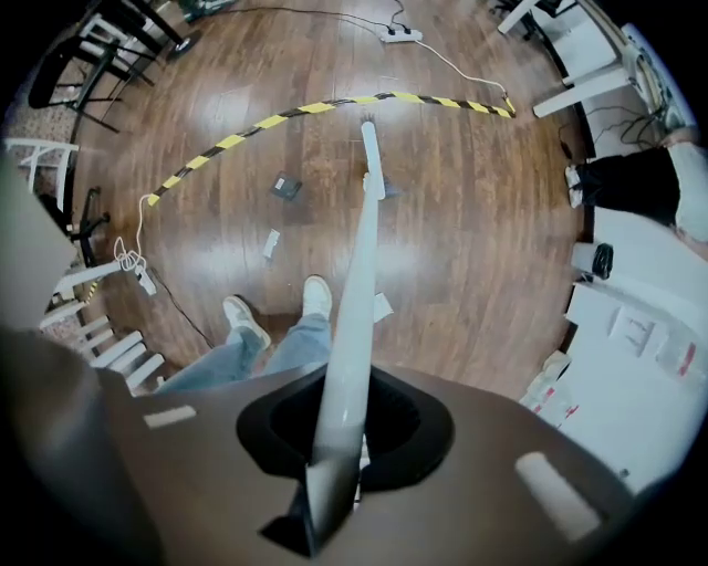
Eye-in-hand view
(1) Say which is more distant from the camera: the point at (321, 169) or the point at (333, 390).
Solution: the point at (321, 169)
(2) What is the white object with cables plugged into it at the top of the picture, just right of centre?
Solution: A power strip
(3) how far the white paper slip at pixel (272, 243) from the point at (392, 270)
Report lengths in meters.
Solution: about 0.45 metres
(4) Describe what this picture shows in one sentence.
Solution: A fisheye view looks down at a wooden floor, with a long white pole in the middle, striped tape across the floor, people's feet and legs, and furniture around the edges.
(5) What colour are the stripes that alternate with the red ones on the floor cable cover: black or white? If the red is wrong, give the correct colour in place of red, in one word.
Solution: Yellow
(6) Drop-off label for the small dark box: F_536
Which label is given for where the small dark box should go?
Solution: F_536
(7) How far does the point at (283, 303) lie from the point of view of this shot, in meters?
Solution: about 0.63 metres
